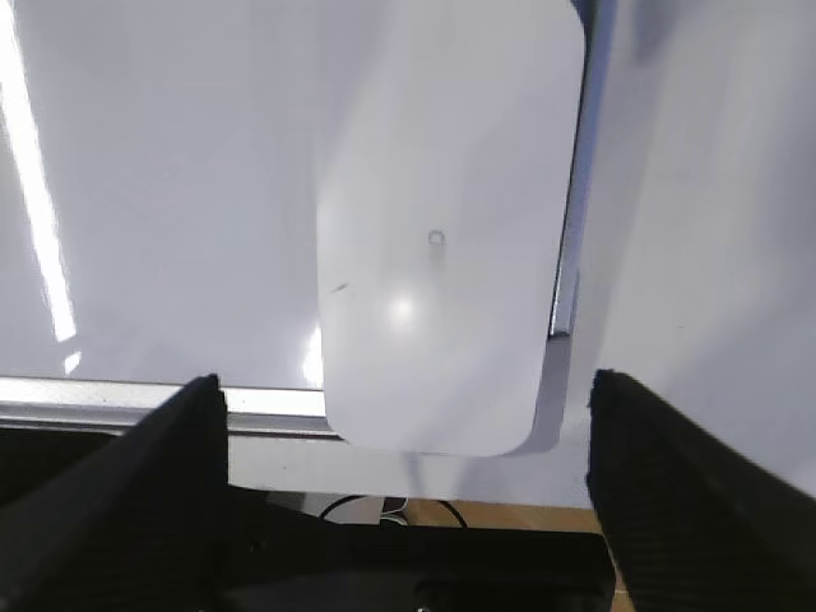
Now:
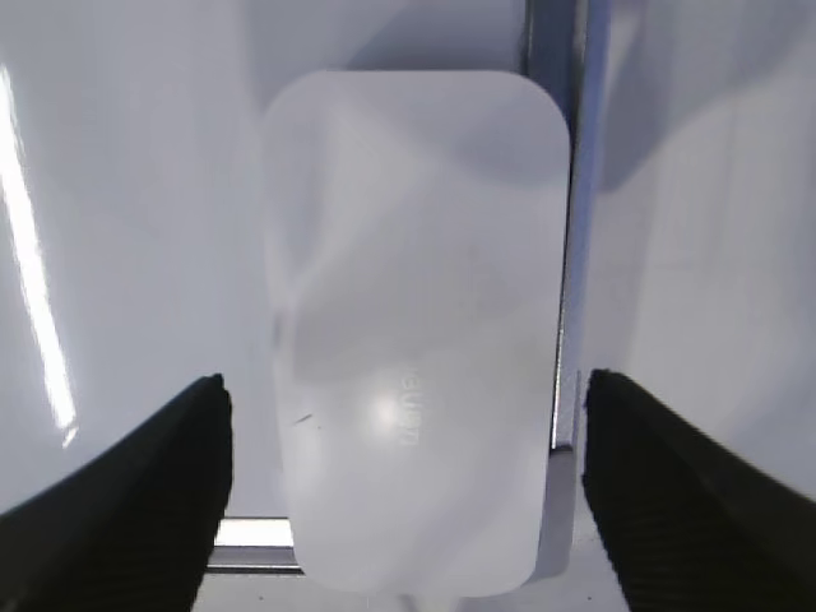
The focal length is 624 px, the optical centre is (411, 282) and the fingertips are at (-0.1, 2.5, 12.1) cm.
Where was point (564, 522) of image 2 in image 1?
[556, 401]
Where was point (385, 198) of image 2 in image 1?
[419, 89]
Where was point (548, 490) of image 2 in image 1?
[545, 369]
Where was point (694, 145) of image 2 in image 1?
[694, 59]
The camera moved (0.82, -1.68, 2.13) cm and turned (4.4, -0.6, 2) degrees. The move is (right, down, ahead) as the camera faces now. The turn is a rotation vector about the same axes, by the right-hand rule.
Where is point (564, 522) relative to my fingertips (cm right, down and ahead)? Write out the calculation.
In image 1: (556, 401)
Lens distortion: small
With the camera's turn undone = (556, 401) rotated by (-4.4, 0.6, -2) degrees = (571, 446)
Disparity in y = 446 - 522 = -76 px
Pixels from centre = 446 - 282 = 164 px
Depth = (focal length * move down - pixels from centre * move ahead) / disparity = (624 * (-1.68) - 164 * 2.13) / (-76) = (-1048.32 - 349.32) / (-76) = -1397.64 / (-76) = 18.4 cm
Right of the camera = (x - centre x) * depth / focal length = (564 - 411) * 18.4 / 624 = 4.5 cm
Down from the camera = (y - centre y) * depth / focal length = (522 - 282) * 18.4 / 624 = 7.1 cm
From the fingertips = (right, down, depth) - fingertips = (4.5, 7.1, 18.4) - (-0.1, 2.5, 12.1) = (4.6, 4.6, 6.3) cm
Between the fingers? no
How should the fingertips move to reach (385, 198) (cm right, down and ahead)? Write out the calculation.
In image 1: (419, 89)
Lens distortion: small
With the camera's turn undone = (419, 89) rotated by (-4.4, 0.6, -2) degrees = (420, 140)
Disparity in y = 140 - 198 = -58 px
Pixels from centre = 140 - 282 = -142 px
Depth = (focal length * move down - pixels from centre * move ahead) / disparity = (624 * (-1.68) - (-142) * 2.13) / (-58) = (-1048.32 - (-302.46)) / (-58) = -745.86 / (-58) = 12.9 cm
Right of the camera = (x - centre x) * depth / focal length = (385 - 411) * 12.9 / 624 = -0.5 cm
Down from the camera = (y - centre y) * depth / focal length = (198 - 282) * 12.9 / 624 = -1.7 cm
From the fingertips = (right, down, depth) - fingertips = (-0.5, -1.7, 12.9) - (-0.1, 2.5, 12.1) = (-0.4, -4.2, 0.8) cm
Between the fingers? no
